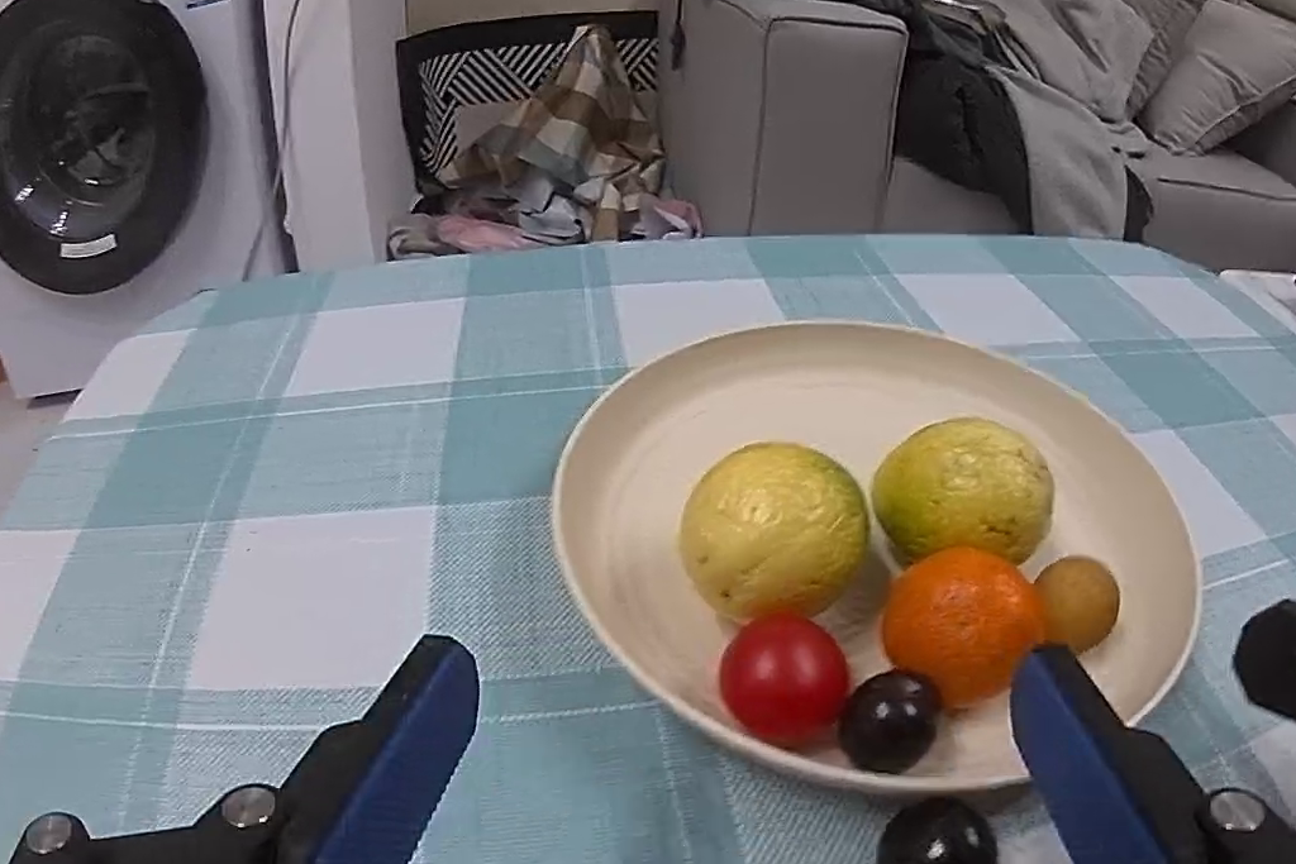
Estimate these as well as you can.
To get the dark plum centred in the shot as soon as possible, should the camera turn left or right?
right
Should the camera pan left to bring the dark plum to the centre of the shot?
no
